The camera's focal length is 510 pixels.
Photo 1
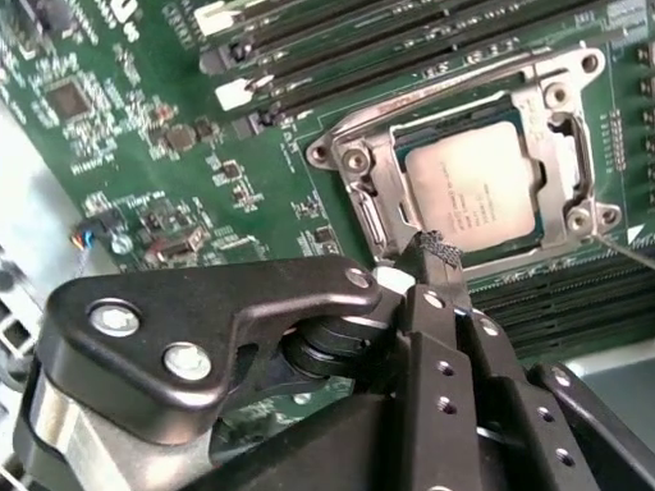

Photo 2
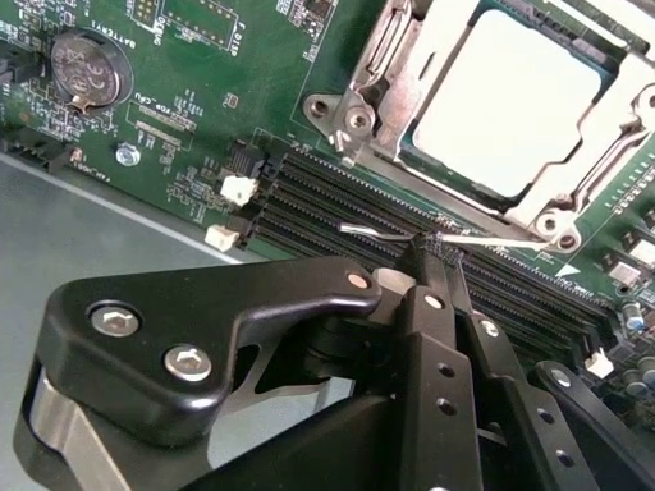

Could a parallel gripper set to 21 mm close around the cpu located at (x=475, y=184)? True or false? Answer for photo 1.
false
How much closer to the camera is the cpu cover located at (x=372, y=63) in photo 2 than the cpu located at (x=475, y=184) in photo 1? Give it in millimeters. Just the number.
35
